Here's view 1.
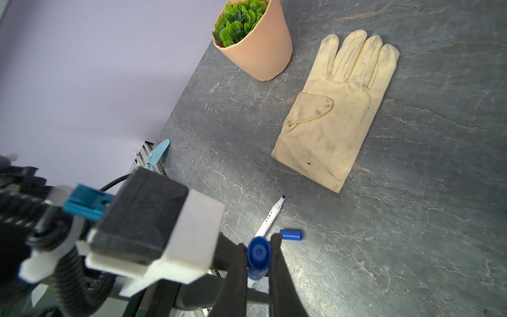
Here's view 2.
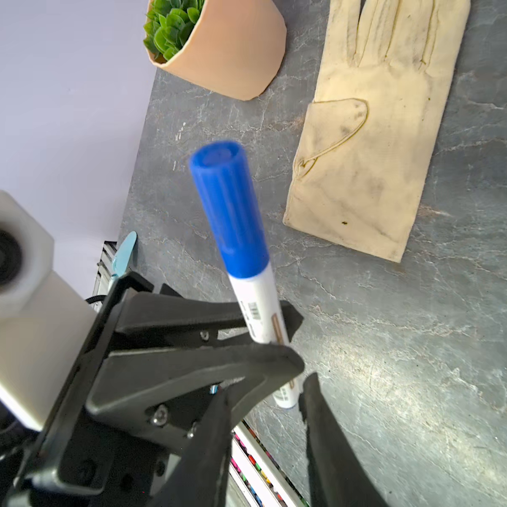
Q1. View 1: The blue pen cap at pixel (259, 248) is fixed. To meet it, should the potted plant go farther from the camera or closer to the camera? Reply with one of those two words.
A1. closer

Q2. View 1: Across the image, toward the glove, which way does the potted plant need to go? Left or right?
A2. right

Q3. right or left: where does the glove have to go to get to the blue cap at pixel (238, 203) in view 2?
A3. left

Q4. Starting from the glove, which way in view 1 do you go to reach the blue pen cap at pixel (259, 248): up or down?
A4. down

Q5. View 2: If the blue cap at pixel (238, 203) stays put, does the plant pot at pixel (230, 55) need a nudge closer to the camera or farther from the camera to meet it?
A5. closer

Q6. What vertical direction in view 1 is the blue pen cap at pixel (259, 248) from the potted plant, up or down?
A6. down

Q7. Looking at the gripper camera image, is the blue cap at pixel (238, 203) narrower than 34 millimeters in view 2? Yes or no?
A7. yes

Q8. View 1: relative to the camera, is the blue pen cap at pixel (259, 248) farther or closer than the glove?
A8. closer

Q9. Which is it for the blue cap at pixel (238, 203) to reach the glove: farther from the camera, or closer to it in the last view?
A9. farther

